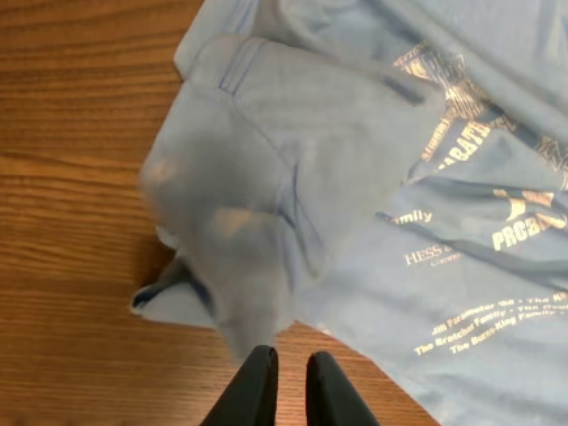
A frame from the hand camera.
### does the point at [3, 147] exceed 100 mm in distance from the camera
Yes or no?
Yes

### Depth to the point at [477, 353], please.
268 mm

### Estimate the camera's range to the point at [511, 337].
268 mm

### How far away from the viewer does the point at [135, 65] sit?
238 mm

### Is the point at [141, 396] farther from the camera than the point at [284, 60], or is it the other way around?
The point at [141, 396]

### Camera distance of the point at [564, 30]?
248 mm

